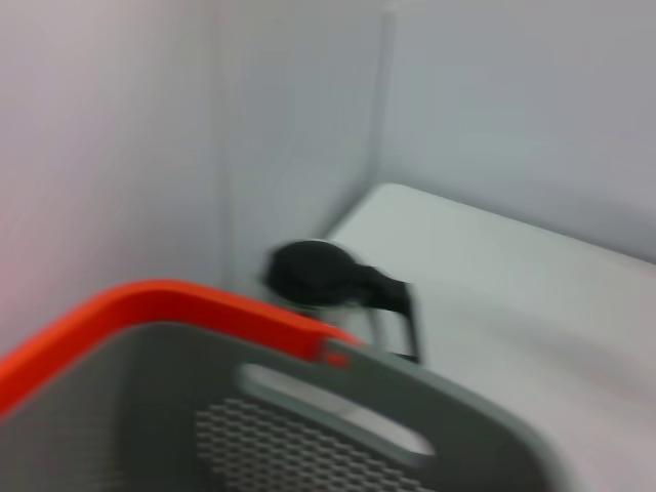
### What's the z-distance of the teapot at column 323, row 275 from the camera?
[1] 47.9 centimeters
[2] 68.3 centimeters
[1]

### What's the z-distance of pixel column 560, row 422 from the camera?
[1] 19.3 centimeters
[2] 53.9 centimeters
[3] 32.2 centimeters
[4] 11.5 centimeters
[2]

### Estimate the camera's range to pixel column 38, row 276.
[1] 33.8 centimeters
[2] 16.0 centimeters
[1]

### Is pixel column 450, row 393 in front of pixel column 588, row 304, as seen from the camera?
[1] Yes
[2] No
[1]

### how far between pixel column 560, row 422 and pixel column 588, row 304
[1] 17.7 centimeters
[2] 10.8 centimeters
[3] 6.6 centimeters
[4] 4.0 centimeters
[1]

